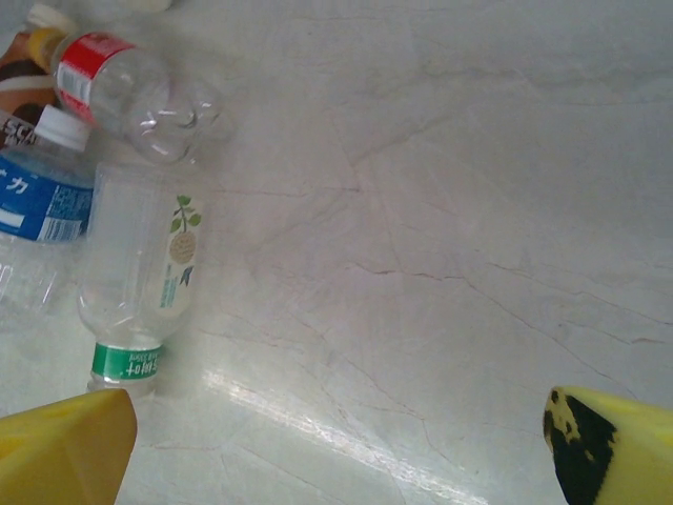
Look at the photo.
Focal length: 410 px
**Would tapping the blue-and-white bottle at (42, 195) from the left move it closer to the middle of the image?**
Yes.

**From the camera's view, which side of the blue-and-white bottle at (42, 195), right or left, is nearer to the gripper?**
Right.

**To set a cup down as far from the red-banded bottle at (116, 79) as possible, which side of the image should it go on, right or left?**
Right.

